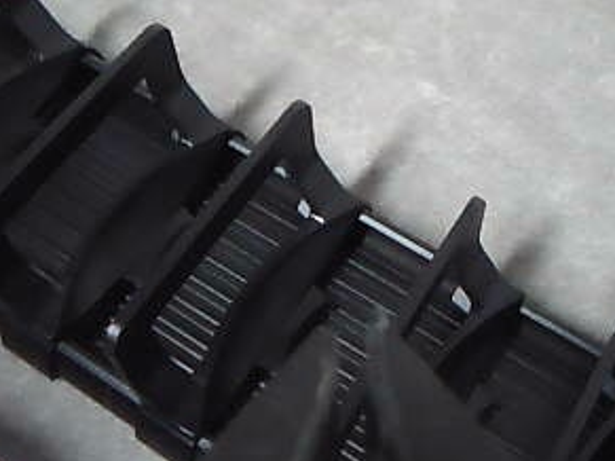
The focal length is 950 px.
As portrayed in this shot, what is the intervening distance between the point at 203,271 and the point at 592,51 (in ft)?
0.675

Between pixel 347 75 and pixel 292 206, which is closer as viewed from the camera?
pixel 292 206

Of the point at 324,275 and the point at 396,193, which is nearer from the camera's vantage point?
the point at 324,275

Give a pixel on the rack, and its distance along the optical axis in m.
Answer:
(187, 242), 0.308 m

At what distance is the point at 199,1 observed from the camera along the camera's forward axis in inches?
17.36

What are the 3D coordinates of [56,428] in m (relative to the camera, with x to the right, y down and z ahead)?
(-0.089, 0.070, 0.354)

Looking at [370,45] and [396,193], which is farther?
[370,45]

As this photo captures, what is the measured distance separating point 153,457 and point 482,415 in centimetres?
11.7

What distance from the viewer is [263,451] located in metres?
0.091

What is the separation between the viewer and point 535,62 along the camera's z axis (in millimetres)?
421

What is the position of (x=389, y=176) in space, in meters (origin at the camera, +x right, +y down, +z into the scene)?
(0.034, -0.022, 0.397)

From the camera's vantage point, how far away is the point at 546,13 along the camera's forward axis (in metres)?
0.434

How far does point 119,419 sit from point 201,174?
93 mm

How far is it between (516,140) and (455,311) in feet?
0.302

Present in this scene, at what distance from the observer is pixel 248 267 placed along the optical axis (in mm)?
356

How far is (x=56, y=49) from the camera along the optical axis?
398mm

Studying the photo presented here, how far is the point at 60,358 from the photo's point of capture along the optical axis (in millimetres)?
346

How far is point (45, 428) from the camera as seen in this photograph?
35.4cm
